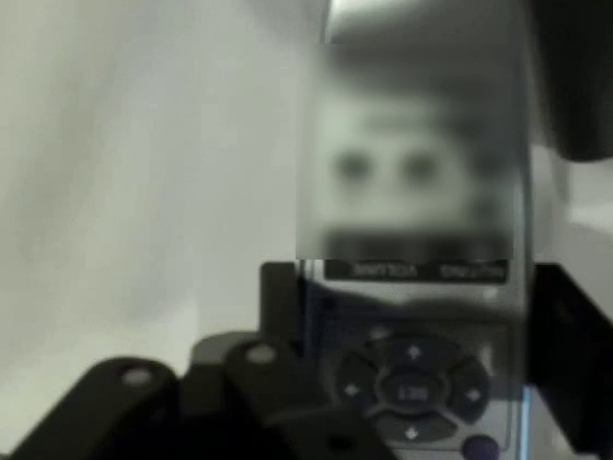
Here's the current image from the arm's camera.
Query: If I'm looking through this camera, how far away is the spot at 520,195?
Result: Roughly 15.4 centimeters from the viewpoint.
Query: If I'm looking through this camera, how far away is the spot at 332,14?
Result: Roughly 15.1 centimeters from the viewpoint.
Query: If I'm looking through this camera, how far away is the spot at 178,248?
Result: Roughly 22.4 centimeters from the viewpoint.
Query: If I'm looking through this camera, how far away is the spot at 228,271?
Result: Roughly 22.4 centimeters from the viewpoint.
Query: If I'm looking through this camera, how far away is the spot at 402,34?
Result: Roughly 15.0 centimeters from the viewpoint.
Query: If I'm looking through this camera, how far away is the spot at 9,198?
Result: Roughly 22.5 centimeters from the viewpoint.
